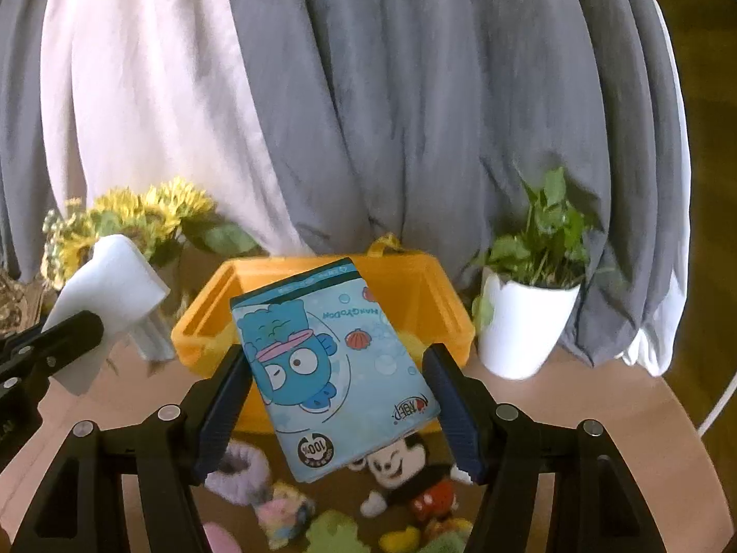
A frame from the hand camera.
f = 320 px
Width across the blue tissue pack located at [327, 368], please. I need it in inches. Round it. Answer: Roughly 2 inches.
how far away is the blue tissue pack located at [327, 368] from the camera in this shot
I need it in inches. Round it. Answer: Looks like 4 inches.
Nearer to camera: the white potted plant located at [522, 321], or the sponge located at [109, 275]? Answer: The sponge is in front.
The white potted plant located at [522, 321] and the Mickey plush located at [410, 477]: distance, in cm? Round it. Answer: Around 22 centimetres, point to point.
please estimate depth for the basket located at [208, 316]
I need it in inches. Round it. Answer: Around 13 inches.
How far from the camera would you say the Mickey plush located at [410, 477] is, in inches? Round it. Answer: Its depth is about 9 inches.
